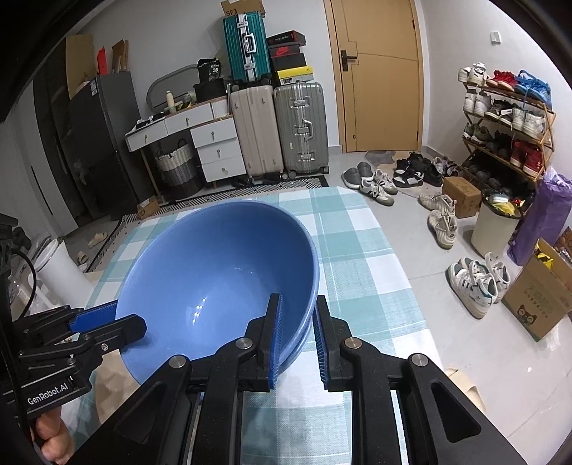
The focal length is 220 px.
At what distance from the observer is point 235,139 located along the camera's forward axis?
164.2 cm

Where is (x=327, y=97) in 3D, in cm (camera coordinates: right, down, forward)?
(34.5, -165.1, 200.3)

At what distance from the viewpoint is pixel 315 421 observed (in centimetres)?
20.2

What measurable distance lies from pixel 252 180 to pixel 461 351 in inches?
75.74

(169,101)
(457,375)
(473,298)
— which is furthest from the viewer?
(169,101)

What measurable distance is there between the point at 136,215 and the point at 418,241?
8.749 ft

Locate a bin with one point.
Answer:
[493, 225]

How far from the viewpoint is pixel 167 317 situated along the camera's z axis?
17.9 centimetres

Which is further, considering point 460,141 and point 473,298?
point 460,141

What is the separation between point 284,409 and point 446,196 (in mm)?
1500

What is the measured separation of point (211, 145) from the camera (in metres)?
1.659

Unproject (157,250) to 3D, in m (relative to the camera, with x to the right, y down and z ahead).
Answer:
(-0.144, 0.004, 0.193)

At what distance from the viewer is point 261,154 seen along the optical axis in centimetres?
173.6

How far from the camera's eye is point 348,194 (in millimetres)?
582

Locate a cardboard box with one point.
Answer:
[540,297]

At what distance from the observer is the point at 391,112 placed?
6.975 ft

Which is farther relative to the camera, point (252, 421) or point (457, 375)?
point (457, 375)

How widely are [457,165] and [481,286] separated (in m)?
1.446

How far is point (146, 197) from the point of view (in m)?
2.091
